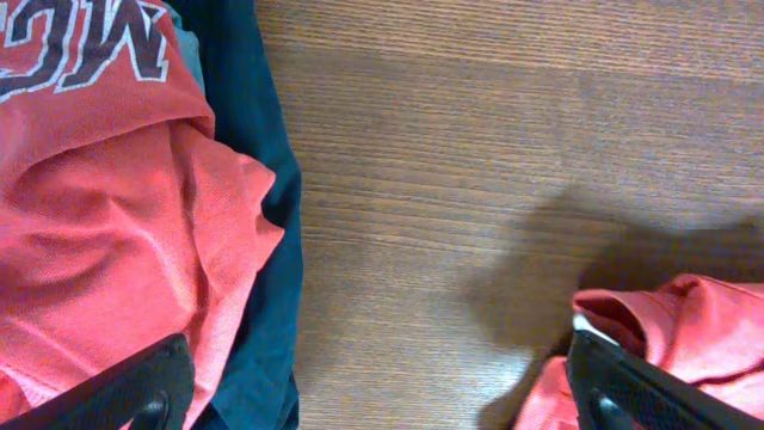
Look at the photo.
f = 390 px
* **lateral gap from the fingertips to the black garment at (x=253, y=405):** left 53 mm
* **lateral gap from the fingertips to the cloth at (x=688, y=326):** right 141 mm
* **gripper advance needed to reach the cloth at (x=688, y=326):** 65 mm
* **forward distance from the fingertips along the tool axis to the black garment at (x=253, y=405):** 38 mm
